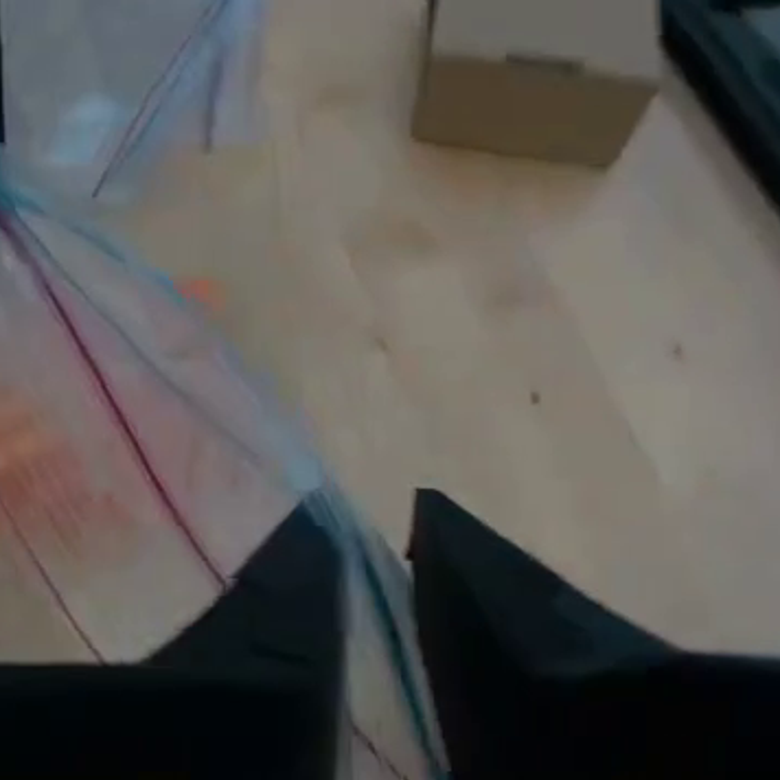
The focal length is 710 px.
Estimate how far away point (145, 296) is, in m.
0.32
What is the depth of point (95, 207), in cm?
33.6
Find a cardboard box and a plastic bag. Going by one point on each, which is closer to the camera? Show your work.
Cardboard box: pixel (542, 66), depth: about 31.5 cm
Plastic bag: pixel (147, 467), depth: about 28.3 cm
Compare the depths: 28.3 < 31.5
Closer to the camera: plastic bag
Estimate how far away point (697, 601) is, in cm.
27.2
